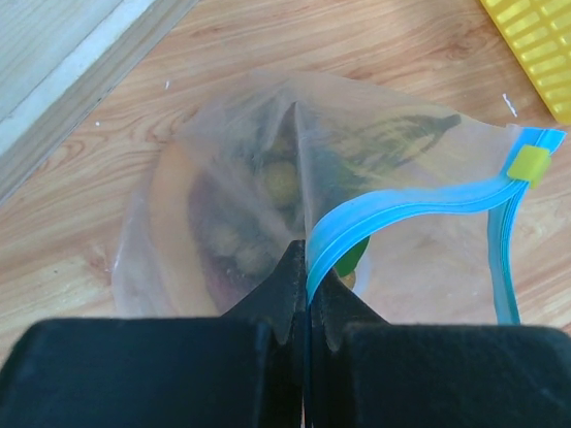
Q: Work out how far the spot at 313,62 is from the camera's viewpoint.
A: 35.4 centimeters
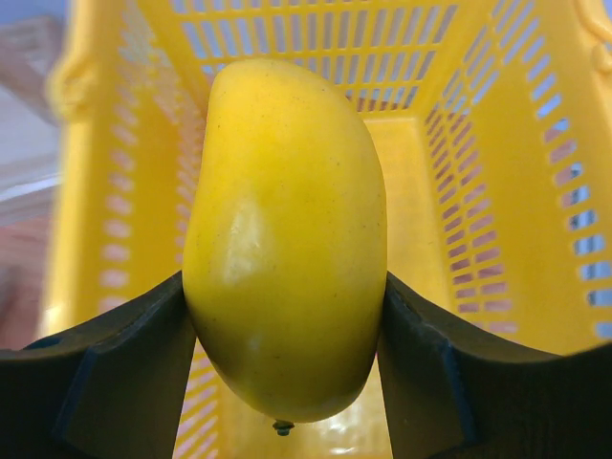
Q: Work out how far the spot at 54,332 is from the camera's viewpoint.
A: 17.8 centimeters
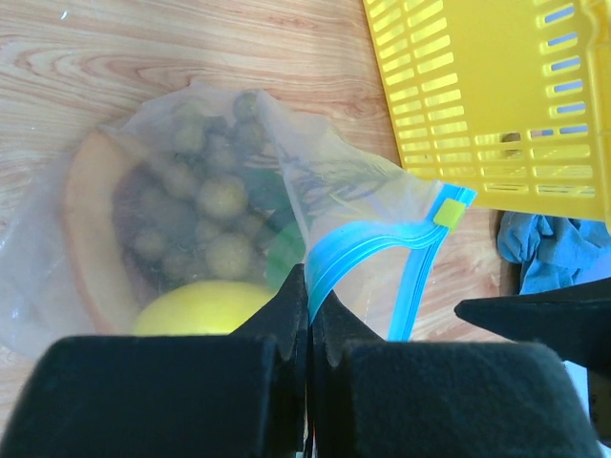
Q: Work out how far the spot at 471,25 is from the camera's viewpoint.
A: 30.5 centimeters
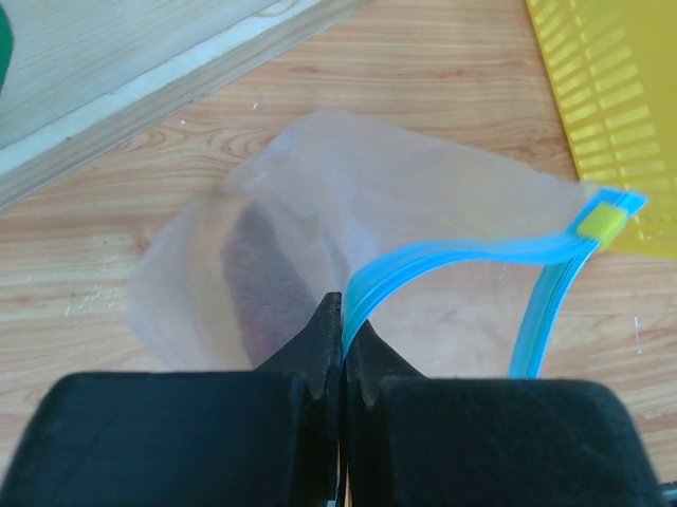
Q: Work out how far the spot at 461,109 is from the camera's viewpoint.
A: 40.4 centimeters
